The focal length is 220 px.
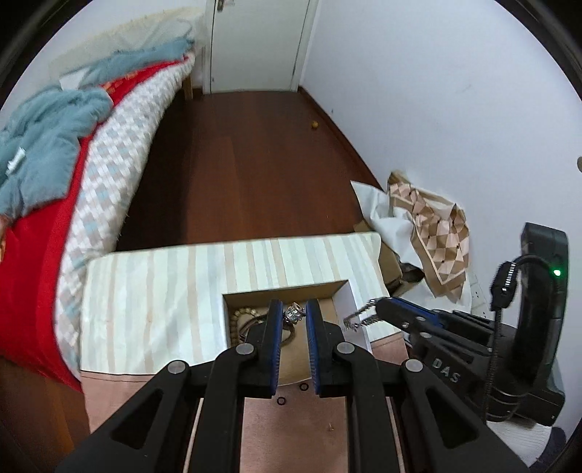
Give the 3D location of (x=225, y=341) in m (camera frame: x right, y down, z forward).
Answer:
(-0.078, 0.110, 0.235)

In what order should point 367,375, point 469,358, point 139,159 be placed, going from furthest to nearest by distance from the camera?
1. point 139,159
2. point 469,358
3. point 367,375

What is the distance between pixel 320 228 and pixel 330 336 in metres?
0.941

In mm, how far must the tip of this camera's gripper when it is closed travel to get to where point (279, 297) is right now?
185

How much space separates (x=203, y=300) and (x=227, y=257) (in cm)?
8.4

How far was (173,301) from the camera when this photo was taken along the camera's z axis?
30.9cm

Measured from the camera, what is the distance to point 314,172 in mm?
1225

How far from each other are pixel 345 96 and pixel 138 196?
141.3 cm

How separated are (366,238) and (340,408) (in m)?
0.329

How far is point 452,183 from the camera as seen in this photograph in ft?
2.238

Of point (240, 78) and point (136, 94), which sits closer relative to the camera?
point (136, 94)

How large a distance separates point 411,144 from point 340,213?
498 millimetres

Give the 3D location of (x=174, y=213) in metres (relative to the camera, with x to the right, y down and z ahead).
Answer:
(-0.541, -0.155, 0.916)

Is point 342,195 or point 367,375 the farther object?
point 342,195

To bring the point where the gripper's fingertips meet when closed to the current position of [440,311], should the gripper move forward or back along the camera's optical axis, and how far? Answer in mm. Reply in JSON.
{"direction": "forward", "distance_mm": 19}

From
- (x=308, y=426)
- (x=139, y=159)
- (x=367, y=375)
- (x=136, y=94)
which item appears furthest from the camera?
(x=136, y=94)

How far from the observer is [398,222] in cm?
77.8

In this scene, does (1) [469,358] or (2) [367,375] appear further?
(1) [469,358]

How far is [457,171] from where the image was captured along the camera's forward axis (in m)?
0.647

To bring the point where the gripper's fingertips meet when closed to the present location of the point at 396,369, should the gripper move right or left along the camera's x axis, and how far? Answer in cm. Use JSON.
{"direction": "right", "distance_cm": 3.9}

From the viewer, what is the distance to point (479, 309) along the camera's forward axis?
0.605 m

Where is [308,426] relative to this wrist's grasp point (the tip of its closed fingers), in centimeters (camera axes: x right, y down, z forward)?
(2.3, 22.7, 11.8)

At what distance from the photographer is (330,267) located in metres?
0.393

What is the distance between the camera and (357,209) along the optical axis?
3.715 ft

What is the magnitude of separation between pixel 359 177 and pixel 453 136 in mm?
699

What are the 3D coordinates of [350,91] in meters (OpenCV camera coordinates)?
(0.378, -1.018, 1.168)

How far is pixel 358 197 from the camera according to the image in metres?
0.922
